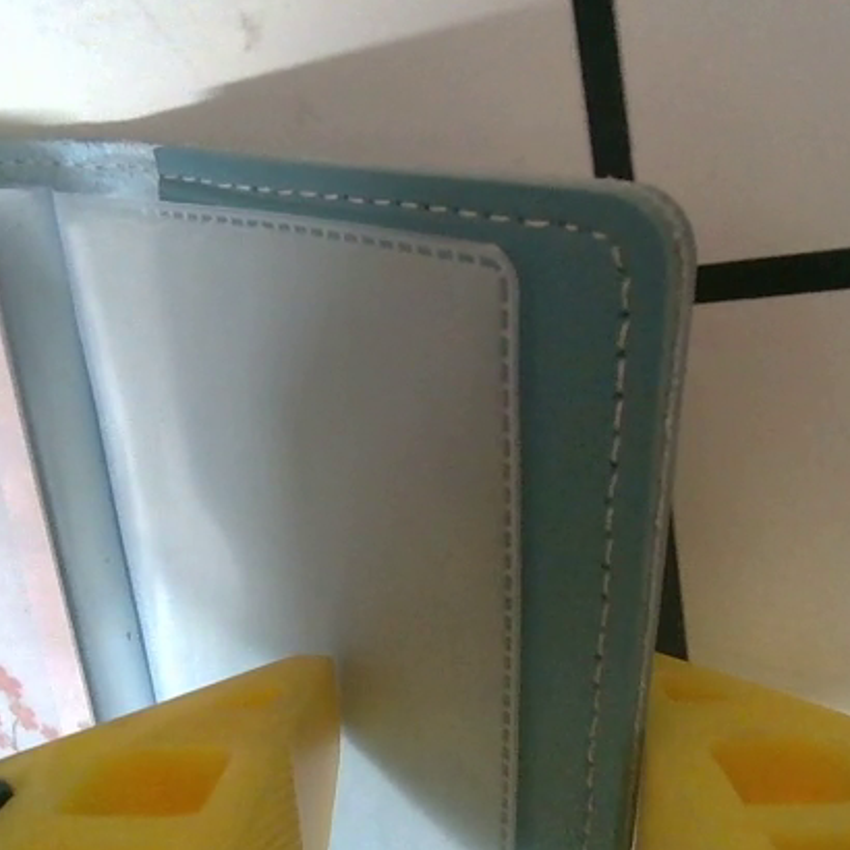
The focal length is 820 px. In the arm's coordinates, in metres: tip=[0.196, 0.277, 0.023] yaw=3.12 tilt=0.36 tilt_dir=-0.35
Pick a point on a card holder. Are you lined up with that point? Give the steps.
Card holder: pixel (573, 407)
Spot straight below the gripper: (465, 696)
Error right in the picture: about 0.012 m
Error up in the picture: about 0.038 m
Picture right, in the arm's axes = (cos(yaw), sin(yaw)) = (cos(3.12), sin(3.12)) = (-1.000, 0.022)
Picture up, in the arm's axes = (-sin(yaw), cos(yaw)) = (-0.022, -1.000)
Move = error right * picture right + error up * picture up = 0.012 * (-1.000, 0.022) + 0.038 * (-0.022, -1.000) = (-0.013, -0.038) m
New position = tip + move = (0.196, 0.277) + (-0.013, -0.038) = (0.183, 0.239) m
Distance to move = sqrt((-0.013)^2 + (-0.038)^2) = 0.040 m
Lined up (within 0.02 m)? 0.040 >= 0.02, so no
